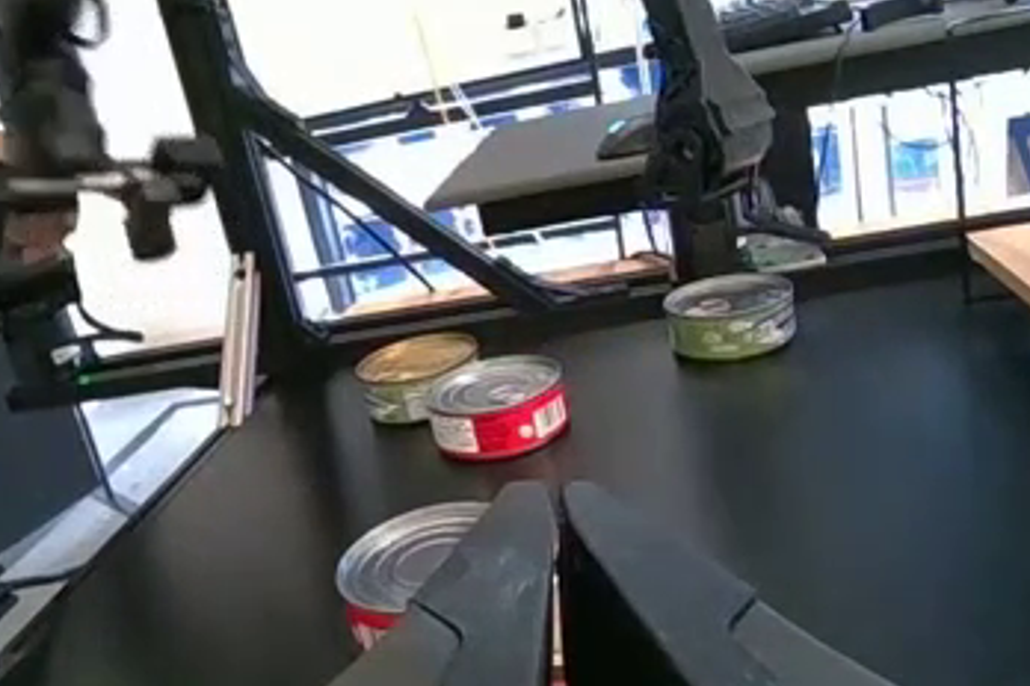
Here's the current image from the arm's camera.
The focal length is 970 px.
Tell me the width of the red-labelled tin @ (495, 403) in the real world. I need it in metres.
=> about 0.080 metres
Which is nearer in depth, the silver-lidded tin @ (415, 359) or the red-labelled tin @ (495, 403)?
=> the red-labelled tin
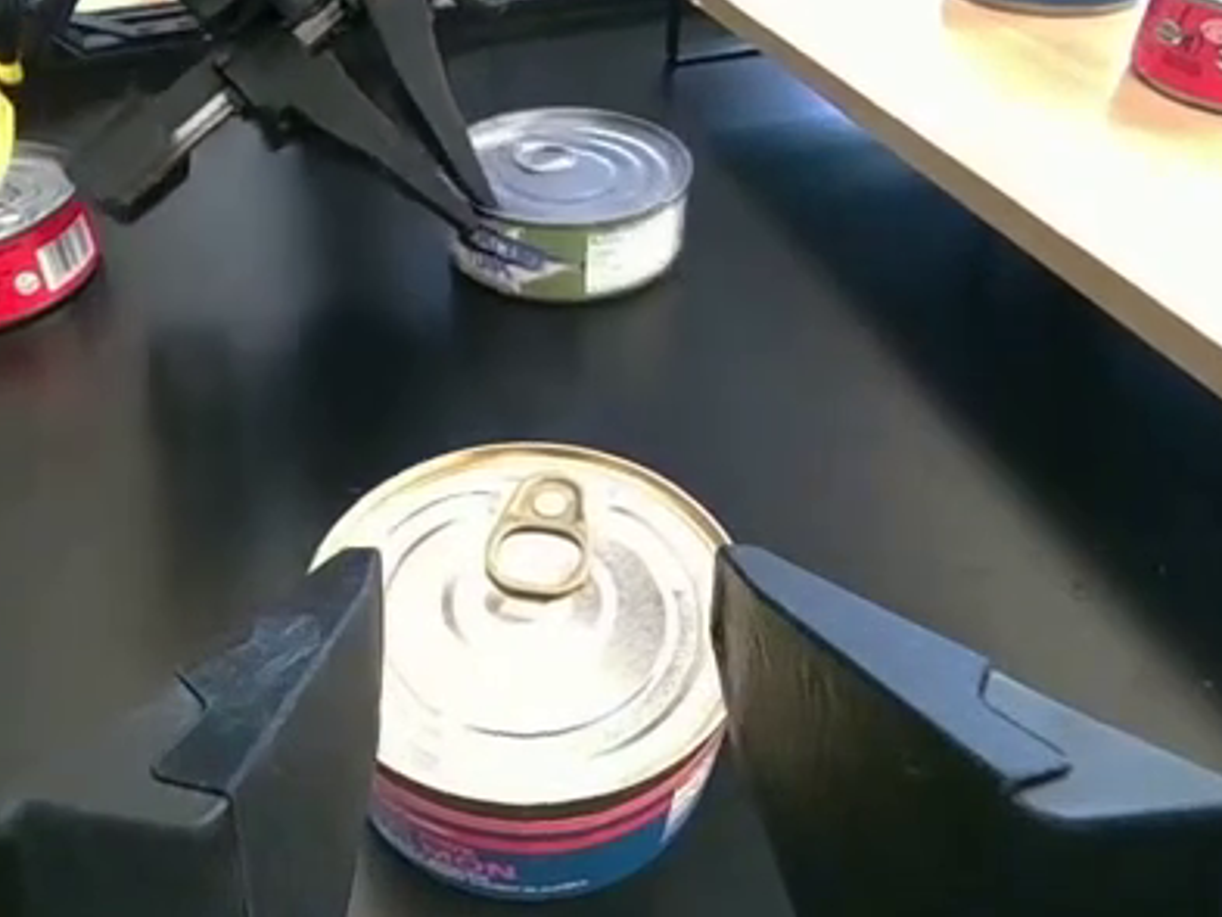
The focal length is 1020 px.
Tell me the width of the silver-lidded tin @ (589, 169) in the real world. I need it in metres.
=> about 0.062 metres
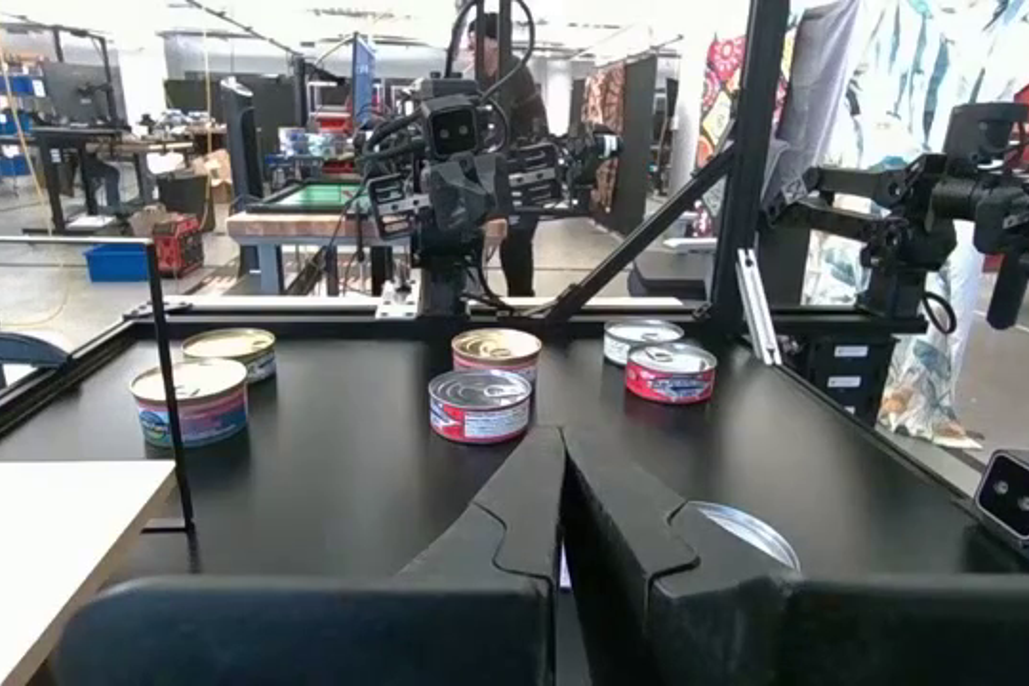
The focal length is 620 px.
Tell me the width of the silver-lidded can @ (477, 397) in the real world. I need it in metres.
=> about 0.081 metres
